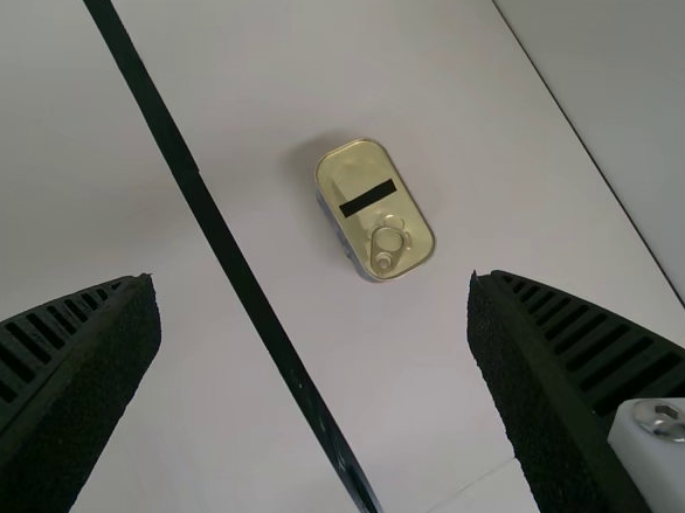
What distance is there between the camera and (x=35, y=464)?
67mm

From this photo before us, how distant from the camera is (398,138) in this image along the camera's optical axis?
0.38 metres

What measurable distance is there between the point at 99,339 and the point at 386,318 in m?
0.28

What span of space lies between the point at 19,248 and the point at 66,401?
33.0cm

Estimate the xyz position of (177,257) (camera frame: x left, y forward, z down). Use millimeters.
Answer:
(126, 349, 1)

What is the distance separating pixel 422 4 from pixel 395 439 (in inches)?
14.51

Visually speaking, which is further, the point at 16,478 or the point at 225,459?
the point at 225,459

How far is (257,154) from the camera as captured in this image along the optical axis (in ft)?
1.21

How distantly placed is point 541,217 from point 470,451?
0.647 ft

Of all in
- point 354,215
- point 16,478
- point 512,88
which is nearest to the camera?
point 16,478

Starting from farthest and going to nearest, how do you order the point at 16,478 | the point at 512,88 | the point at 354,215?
the point at 512,88 → the point at 354,215 → the point at 16,478

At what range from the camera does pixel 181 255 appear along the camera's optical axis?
350 millimetres

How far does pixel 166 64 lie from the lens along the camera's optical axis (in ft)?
1.22

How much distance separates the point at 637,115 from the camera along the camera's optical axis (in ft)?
1.11

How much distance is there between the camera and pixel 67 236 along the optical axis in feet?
1.13

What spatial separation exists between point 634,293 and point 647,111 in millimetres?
148

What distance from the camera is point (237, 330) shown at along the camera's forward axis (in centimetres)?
34.5

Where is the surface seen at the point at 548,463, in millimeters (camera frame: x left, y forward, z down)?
(-33, 72, 33)

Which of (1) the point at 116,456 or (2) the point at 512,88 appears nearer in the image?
(1) the point at 116,456

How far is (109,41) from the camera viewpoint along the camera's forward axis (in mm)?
371

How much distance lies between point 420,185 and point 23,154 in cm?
31.1

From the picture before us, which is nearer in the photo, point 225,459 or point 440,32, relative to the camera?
point 225,459

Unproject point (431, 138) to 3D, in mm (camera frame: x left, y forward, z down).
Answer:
(-75, 385, -99)
